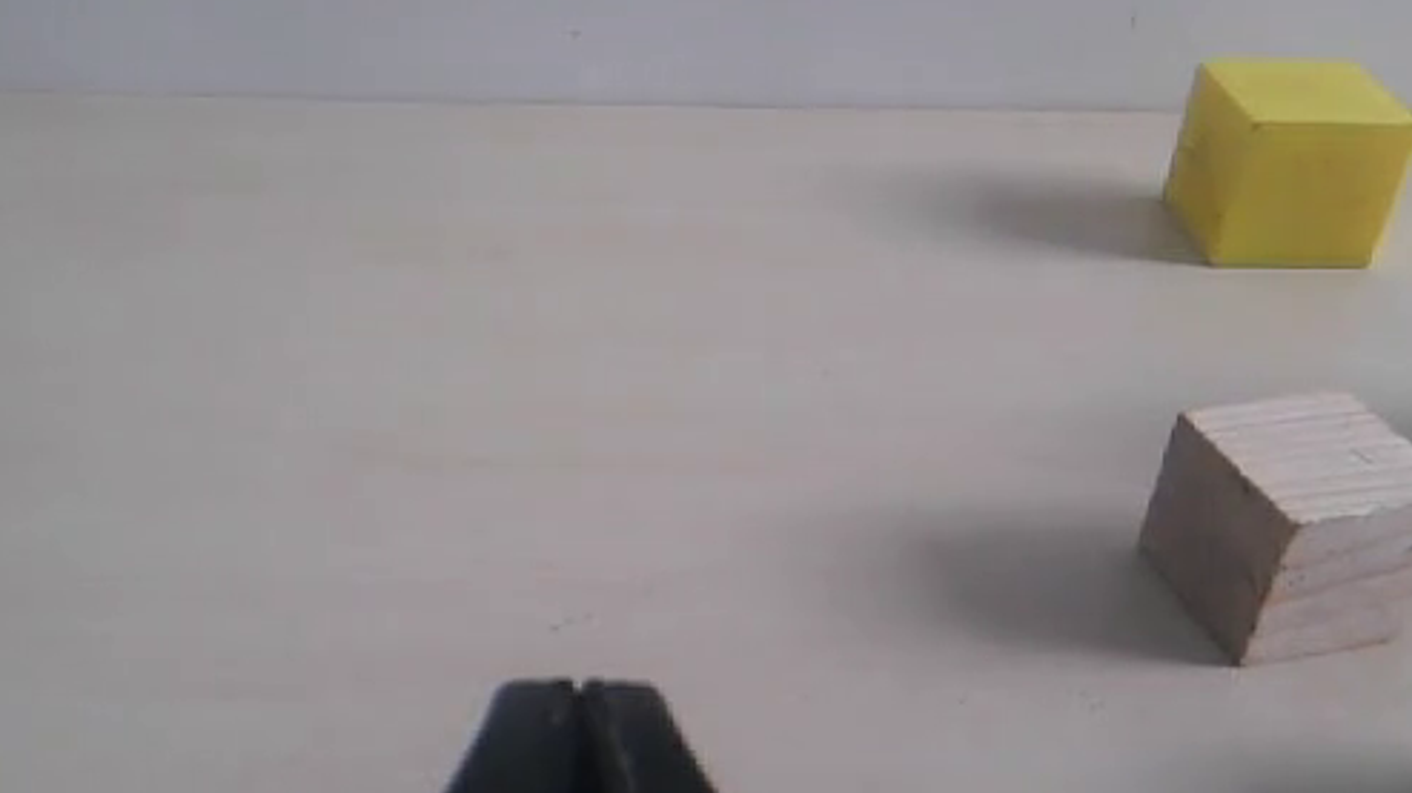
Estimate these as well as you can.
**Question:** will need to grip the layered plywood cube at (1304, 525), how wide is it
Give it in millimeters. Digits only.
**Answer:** 75

